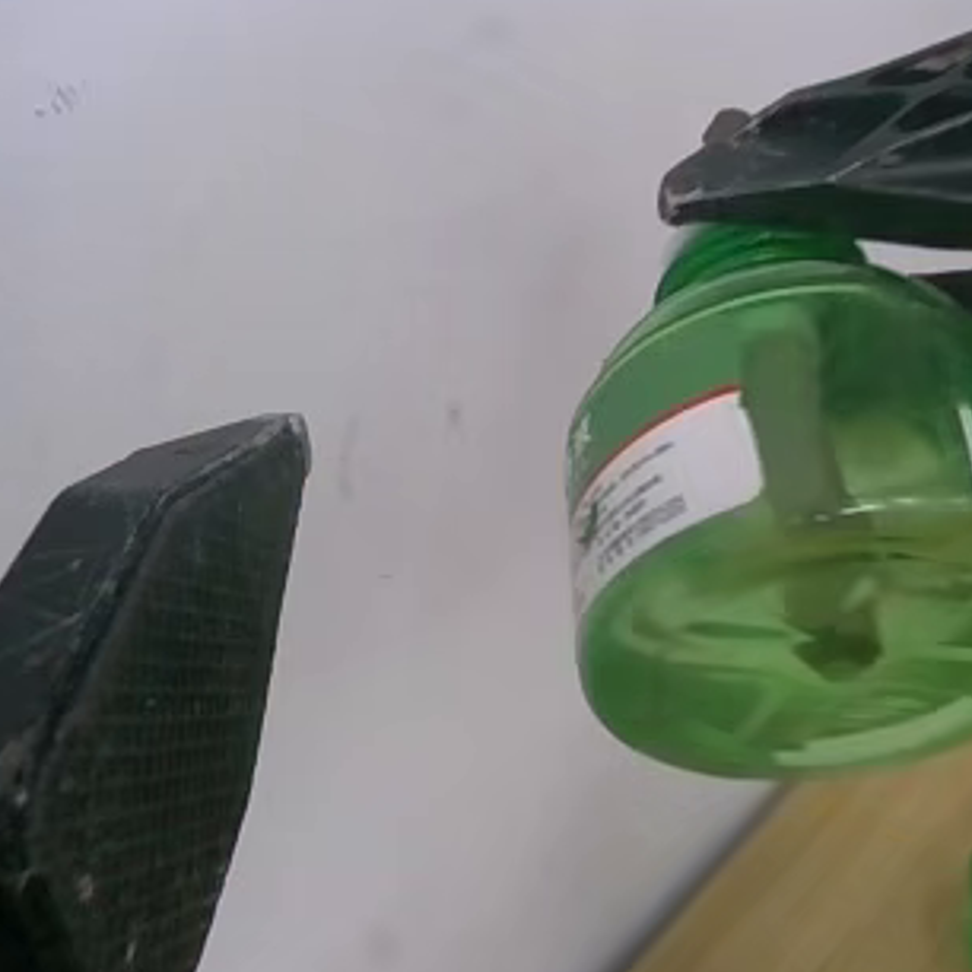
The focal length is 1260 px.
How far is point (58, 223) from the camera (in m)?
0.190
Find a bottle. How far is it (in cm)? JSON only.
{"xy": [833, 573], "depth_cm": 10.4}
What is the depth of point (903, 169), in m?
0.115
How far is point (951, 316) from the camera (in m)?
0.112
